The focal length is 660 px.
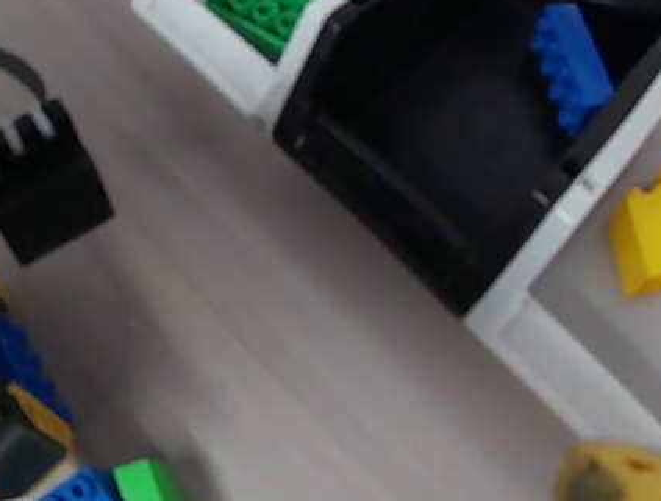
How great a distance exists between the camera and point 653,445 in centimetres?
22.9

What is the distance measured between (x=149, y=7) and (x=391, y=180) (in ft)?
0.551

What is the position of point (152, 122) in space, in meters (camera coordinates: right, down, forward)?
(-0.096, -0.068, 0.340)

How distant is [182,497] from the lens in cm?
27.1

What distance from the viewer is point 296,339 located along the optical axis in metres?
0.296

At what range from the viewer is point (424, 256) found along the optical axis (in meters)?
0.271

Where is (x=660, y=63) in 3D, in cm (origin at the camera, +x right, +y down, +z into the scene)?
(14.4, -7.5, 24.5)

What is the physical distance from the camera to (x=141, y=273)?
31.1 centimetres

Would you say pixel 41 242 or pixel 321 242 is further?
pixel 321 242

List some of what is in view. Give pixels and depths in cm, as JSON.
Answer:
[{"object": "black bin", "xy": [441, 142], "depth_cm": 32.2}, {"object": "white bin", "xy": [191, 25], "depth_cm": 31.3}]

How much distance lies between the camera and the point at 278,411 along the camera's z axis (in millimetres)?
284

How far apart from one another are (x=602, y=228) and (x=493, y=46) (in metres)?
0.119

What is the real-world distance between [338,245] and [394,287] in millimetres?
34

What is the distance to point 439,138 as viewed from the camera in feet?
1.062

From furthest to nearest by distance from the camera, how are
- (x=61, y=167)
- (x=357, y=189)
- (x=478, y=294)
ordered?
(x=357, y=189), (x=478, y=294), (x=61, y=167)

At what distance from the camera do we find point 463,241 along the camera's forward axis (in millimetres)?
261

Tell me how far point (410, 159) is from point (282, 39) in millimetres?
93

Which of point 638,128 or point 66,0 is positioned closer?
point 638,128
